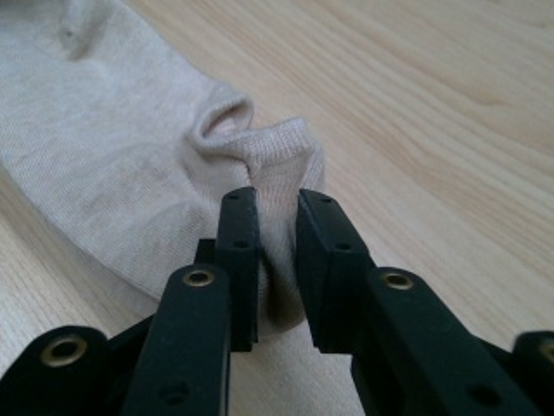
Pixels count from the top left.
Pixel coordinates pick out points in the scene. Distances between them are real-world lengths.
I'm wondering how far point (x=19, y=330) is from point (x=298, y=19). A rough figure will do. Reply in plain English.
Around 201 mm, point to point.

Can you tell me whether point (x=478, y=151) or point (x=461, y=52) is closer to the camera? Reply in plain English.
Should be point (x=478, y=151).

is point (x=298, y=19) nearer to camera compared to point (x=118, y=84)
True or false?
False.

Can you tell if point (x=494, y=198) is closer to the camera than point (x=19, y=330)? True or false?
False.

